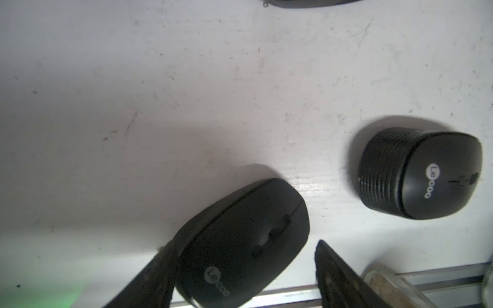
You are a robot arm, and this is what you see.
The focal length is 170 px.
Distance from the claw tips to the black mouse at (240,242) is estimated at 0.8 cm.
